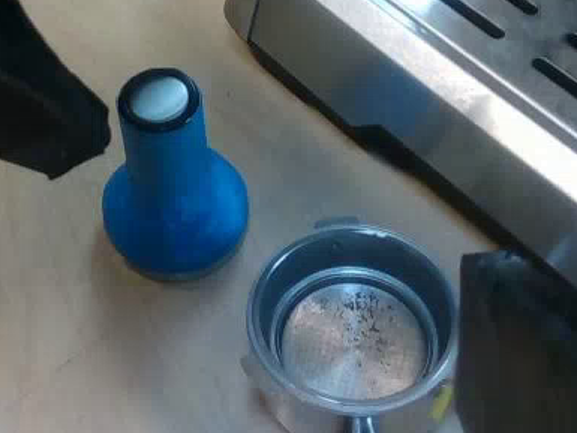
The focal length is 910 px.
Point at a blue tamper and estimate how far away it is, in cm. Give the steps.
Pixel: (174, 200)
Endpoints: (114, 173), (237, 173)
Size in the image = 237 - 114 = 123 px
Physical size ≈ 4.2 cm
Depth = focal length · physical size / size in the image = 910 · 4.2 / 123 = 31.1 cm
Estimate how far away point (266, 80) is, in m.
0.359
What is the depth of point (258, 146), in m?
0.340
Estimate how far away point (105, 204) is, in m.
0.315
